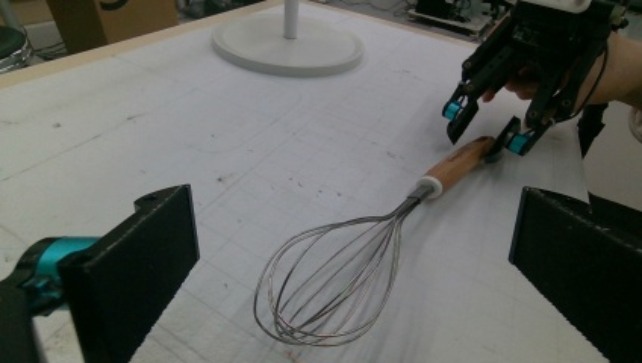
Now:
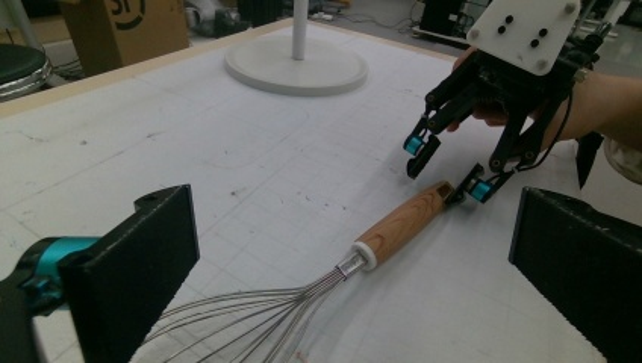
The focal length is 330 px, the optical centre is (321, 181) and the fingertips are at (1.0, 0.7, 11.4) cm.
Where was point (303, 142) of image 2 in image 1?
[295, 125]
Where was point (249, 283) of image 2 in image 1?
[236, 277]
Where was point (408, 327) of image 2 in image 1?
[408, 322]
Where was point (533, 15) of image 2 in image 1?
out of view
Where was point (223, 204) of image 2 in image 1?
[208, 191]
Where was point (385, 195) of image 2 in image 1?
[382, 181]
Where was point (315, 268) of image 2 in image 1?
[307, 259]
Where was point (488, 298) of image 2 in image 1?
[492, 290]
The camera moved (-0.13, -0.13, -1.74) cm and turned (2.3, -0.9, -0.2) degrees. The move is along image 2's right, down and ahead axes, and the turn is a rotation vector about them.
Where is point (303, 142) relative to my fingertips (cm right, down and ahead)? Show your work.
Same point in image 1: (295, 125)
Lens distortion: small
Corrected for the turn = (295, 125) rotated by (-2.3, 0.9, 0.2) degrees = (301, 139)
Disparity in y = 139 − 142 = -3 px, too small to triangulate
Depth ≈ 33.3 cm
Right of the camera = (x − centre x) × depth ÷ focal length = (303 − 321) × 33.3 ÷ 330 = -1.8 cm
Down from the camera = (y − centre y) × depth ÷ focal length = (142 − 181) × 33.3 ÷ 330 = -3.9 cm
From the fingertips = (right, down, depth) − fingertips = (-1.8, -3.9, 33.3) − (1.0, 0.7, 11.4) = (-2.8, -4.6, 21.9) cm
Would the fingertips close on that exact spot? no
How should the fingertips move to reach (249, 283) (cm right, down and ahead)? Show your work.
Same point in image 1: (236, 277)
Lens distortion: small
Corrected for the turn = (236, 277) rotated by (-2.3, 0.9, 0.2) degrees = (240, 291)
Disparity in x = 240 − 249 = -9 px, too small to triangulate
Depth ≈ 20.4 cm
Right of the camera = (x − centre x) × depth ÷ focal length = (249 − 321) × 20.4 ÷ 330 = -4.5 cm
Down from the camera = (y − centre y) × depth ÷ focal length = (283 − 181) × 20.4 ÷ 330 = 6.3 cm
From the fingertips = (right, down, depth) − fingertips = (-4.5, 6.3, 20.4) − (1.0, 0.7, 11.4) = (-5.5, 5.6, 9.0) cm
Would the fingertips close on that exact spot? no
